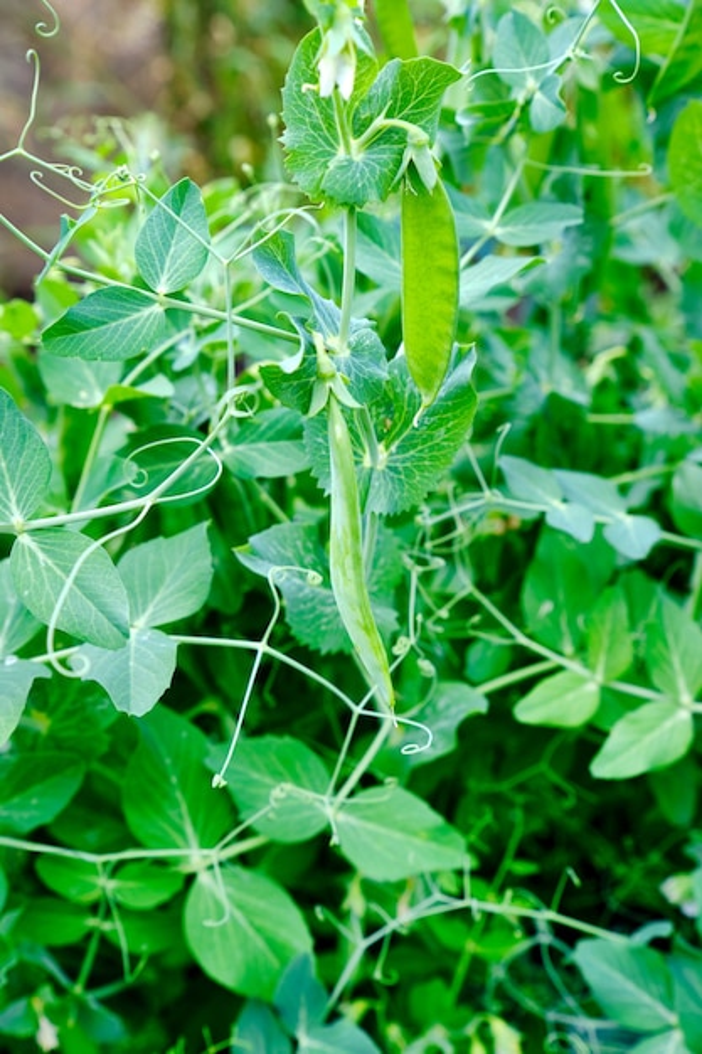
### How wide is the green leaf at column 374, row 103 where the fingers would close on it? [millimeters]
Roughly 45 mm.

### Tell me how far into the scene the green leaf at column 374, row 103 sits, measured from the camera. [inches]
Roughly 15.1 in.

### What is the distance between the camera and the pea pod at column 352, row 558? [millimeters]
Roughly 384 mm.

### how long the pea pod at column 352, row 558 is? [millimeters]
Roughly 76 mm.

